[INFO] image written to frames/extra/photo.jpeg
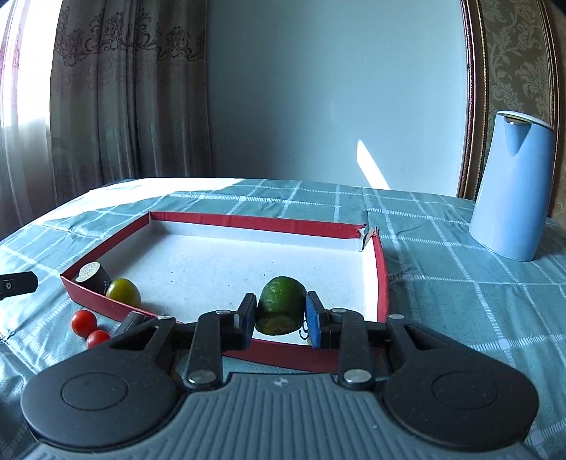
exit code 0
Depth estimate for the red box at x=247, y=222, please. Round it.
I'd say 34 centimetres.
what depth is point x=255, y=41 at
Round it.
About 98 centimetres from the camera.
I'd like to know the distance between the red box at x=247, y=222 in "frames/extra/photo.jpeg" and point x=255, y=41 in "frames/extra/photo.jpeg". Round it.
My estimate is 110 centimetres.
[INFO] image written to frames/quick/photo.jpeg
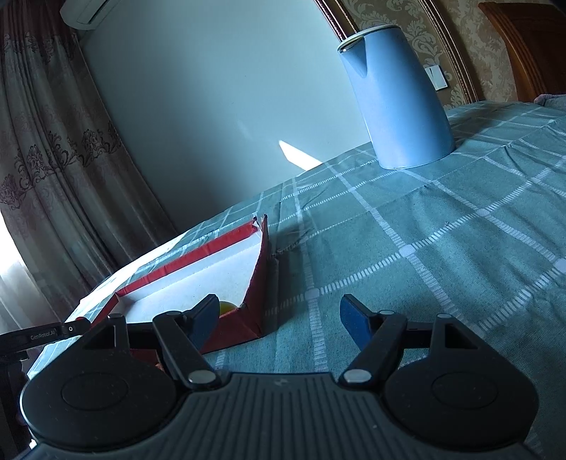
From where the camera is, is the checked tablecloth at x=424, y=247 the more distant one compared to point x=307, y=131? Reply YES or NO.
NO
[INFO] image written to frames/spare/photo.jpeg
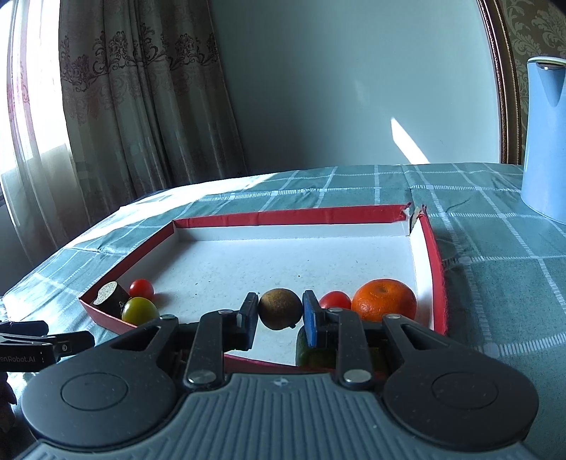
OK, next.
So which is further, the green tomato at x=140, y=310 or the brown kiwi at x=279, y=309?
The green tomato, I'd say.
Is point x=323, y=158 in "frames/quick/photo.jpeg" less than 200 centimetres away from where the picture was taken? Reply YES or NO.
YES
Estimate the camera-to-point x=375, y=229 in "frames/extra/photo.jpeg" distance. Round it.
Roughly 30 centimetres from the viewpoint.
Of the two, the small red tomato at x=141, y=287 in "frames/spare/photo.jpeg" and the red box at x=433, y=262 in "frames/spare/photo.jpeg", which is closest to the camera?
That's the red box.
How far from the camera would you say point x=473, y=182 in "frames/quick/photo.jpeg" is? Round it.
24 centimetres from the camera.
